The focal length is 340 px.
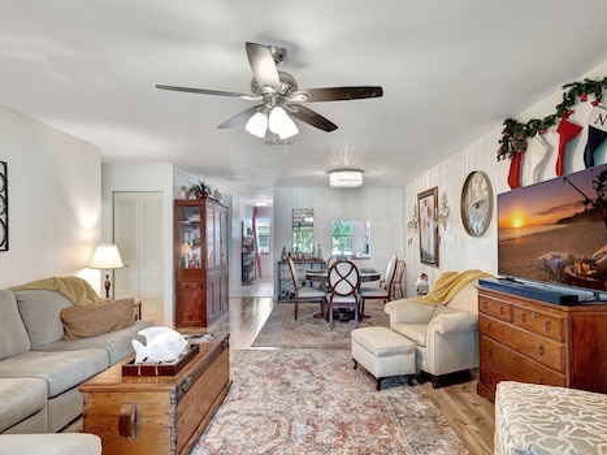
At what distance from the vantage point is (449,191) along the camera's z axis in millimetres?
4708

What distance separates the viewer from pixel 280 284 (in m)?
7.33

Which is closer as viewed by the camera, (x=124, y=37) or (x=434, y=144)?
(x=124, y=37)

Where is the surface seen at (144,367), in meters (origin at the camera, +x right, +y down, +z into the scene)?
(-0.93, 0.83, 2.05)

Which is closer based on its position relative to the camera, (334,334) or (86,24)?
(86,24)

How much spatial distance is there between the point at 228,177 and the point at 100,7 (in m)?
4.67

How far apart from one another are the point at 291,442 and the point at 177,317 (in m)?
3.66

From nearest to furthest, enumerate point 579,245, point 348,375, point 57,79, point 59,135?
point 579,245 → point 57,79 → point 348,375 → point 59,135

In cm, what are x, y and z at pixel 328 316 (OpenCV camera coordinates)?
(41, 144, 543)

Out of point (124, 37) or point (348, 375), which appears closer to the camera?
point (124, 37)

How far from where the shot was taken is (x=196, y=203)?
17.4ft

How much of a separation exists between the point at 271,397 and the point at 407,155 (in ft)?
11.3

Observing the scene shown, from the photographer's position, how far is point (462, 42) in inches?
77.5

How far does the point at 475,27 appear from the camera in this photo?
183 cm

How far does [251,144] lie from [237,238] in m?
5.75

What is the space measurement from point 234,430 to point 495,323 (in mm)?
2096

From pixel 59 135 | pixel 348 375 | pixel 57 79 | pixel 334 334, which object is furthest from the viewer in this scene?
pixel 334 334

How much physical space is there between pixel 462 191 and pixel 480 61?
90.2 inches

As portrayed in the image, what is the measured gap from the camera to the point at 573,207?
201 cm

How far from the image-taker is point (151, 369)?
6.70 ft

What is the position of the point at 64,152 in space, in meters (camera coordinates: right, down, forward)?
(-2.54, -0.78, 3.89)

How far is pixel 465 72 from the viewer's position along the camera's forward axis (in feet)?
7.57

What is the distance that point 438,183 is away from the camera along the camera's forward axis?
513 cm
